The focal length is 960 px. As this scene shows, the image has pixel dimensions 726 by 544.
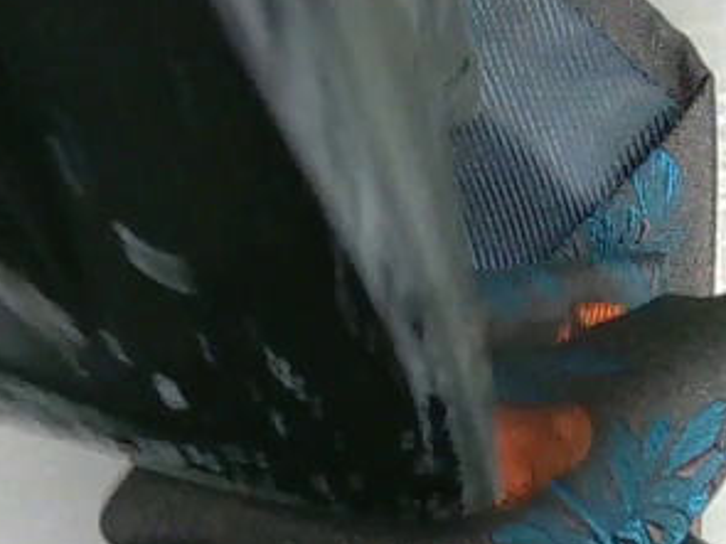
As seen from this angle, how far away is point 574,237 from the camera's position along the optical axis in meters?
0.140

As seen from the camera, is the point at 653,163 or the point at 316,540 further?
the point at 653,163

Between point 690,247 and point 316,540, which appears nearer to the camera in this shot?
point 316,540

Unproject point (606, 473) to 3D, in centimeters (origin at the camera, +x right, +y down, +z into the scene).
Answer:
(2.5, 2.1, 9.6)

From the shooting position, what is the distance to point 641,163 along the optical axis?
0.138m

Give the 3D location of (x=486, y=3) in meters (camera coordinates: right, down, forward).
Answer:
(0.018, -0.038, 0.140)

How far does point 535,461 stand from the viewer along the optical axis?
0.093 m

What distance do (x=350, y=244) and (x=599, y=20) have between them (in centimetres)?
9.5

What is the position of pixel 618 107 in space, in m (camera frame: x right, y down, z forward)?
(0.037, -0.024, 0.138)

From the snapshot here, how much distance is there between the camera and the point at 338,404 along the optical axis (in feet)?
0.218

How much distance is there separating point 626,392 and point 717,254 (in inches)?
1.94

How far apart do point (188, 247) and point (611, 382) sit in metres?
0.059

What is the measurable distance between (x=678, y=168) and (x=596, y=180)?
0.039ft

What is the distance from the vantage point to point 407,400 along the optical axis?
6.7 centimetres

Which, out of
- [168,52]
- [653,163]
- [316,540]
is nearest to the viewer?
[168,52]

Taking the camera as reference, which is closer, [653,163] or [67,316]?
[67,316]

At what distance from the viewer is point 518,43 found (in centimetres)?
14.0

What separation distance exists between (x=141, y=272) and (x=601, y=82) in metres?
0.096

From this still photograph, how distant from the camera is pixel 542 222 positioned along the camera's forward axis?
141 mm

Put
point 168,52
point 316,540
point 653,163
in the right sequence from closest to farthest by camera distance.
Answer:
point 168,52, point 316,540, point 653,163

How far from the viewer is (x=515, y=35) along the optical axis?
140mm

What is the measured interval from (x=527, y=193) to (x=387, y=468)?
0.248 feet

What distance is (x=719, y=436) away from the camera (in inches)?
4.06
